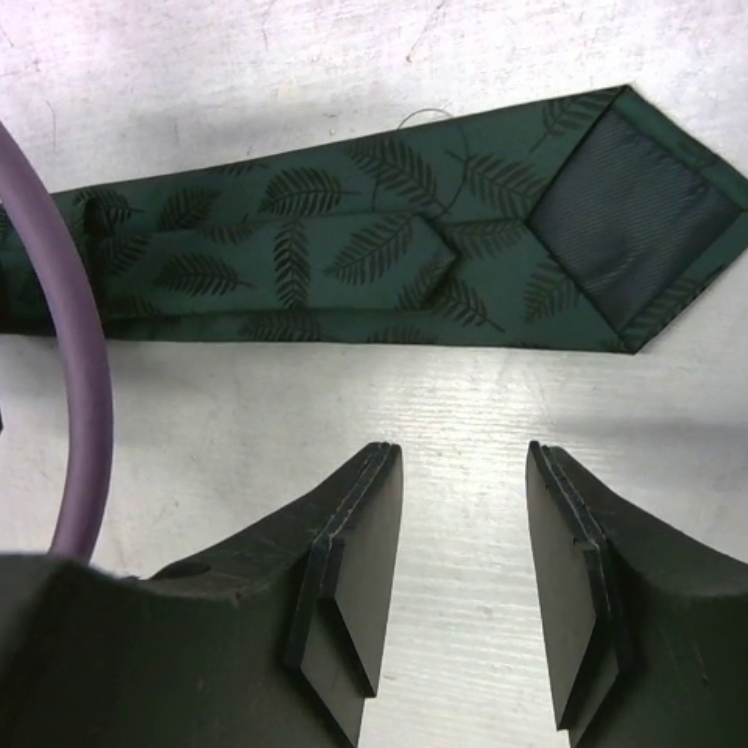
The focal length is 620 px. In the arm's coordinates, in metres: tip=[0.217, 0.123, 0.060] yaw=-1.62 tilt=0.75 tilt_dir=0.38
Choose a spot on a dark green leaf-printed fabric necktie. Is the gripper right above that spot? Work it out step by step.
Dark green leaf-printed fabric necktie: at (563, 225)
Spot straight below the gripper: (521, 393)
Error right in the image ≈ 0.012 m
Error up in the image ≈ 0.055 m
Image right, in the arm's axes = (cos(yaw), sin(yaw)) = (cos(-1.62), sin(-1.62)) = (-0.049, -0.999)
Image up, in the arm's axes = (-sin(yaw), cos(yaw)) = (0.999, -0.049)
Move = error right × image right + error up × image up = 0.012 × (-0.049, -0.999) + 0.055 × (0.999, -0.049) = (0.054, -0.015) m
New position = tip + move = (0.217, 0.123) + (0.054, -0.015) = (0.271, 0.108) m
Length of the move = √(0.054² + (-0.015)²) = 0.056 m
Lined up (within 0.02 m)? 0.056 ≥ 0.02, so no
